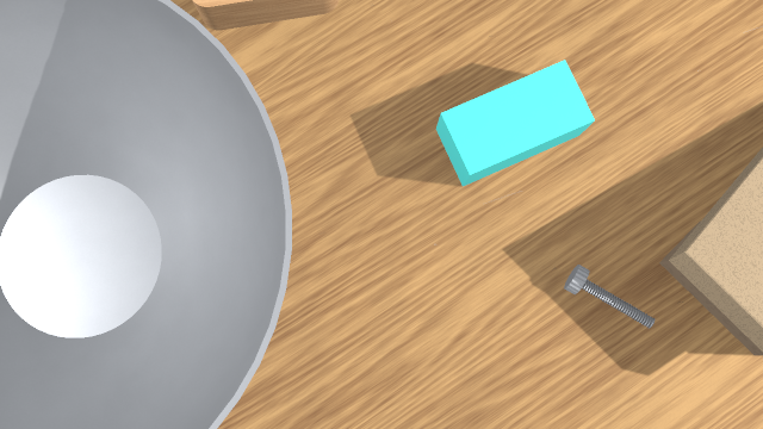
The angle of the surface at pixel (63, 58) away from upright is 40 deg.
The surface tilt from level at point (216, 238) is 42 deg.
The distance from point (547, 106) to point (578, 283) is 88 mm.
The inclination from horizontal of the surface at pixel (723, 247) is 18 deg.
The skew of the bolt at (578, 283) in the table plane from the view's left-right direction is 31 deg.
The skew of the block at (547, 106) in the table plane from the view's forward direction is 62 deg.
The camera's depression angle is 81 deg.
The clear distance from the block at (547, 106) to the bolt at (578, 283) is 60 mm.
